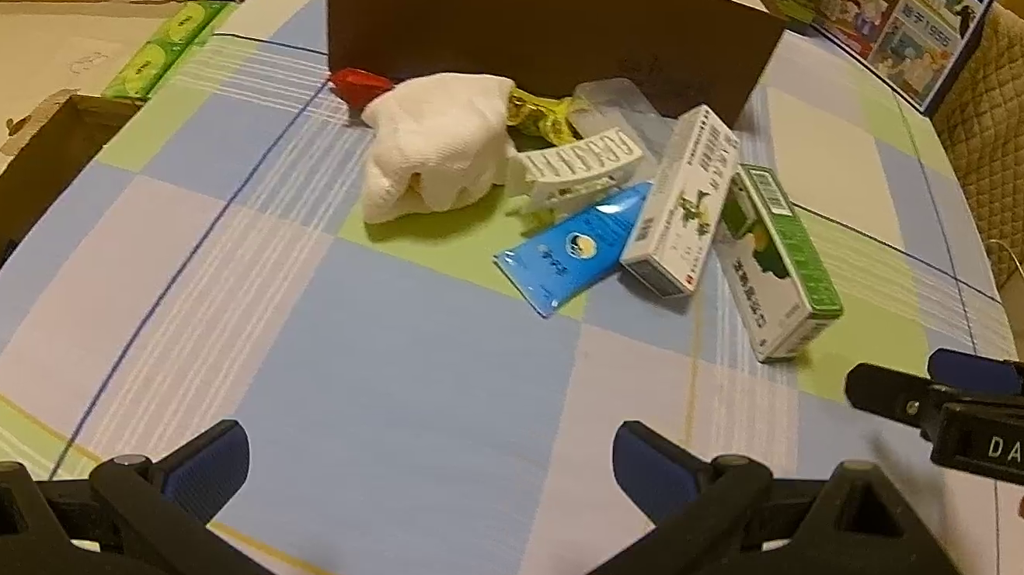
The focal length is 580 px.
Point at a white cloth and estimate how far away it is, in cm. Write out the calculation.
Pixel: (440, 128)
Edge pixels: (369, 147), (507, 149)
Size in the image = sqrt((507 - 369)^2 + (149 - 147)^2) = 138 px
Real size ≈ 7.8 cm
Depth = focal length * real size / size in the image = 580 * 7.8 / 138 = 32.8 cm
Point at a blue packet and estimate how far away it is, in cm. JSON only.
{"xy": [573, 254], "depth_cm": 33.2}
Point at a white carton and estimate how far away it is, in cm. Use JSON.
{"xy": [669, 247], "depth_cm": 30.3}
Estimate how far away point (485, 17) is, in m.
0.370
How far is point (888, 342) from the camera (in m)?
0.325
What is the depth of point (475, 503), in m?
0.250
